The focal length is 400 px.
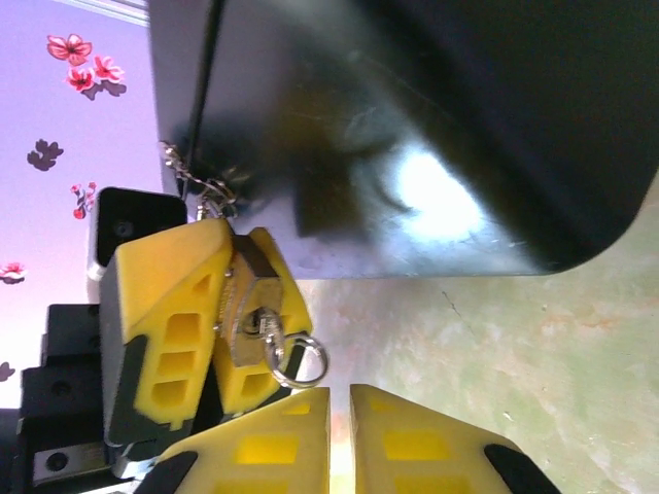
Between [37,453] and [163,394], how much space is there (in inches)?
1.94

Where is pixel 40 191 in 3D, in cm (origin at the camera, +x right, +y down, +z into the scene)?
(-51.0, -9.7, 69.3)

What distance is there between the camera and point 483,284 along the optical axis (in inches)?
8.50

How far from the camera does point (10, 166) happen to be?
68.0 cm

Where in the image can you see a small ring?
(299, 362)

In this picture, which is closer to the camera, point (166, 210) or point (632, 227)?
point (632, 227)

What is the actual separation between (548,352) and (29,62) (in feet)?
2.946

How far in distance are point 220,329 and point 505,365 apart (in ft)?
0.476

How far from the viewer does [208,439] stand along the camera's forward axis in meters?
0.067

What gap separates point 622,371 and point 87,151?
0.827m

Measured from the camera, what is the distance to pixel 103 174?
0.728m

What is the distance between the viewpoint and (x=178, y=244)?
0.116 meters

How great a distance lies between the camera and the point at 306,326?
13.6 centimetres

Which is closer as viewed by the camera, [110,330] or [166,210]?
[110,330]

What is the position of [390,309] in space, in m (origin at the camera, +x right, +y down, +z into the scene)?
(0.044, 0.047, 0.304)

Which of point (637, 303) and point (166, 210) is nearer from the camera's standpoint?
point (637, 303)

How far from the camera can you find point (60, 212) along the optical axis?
0.701 m

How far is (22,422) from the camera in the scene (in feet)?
0.426
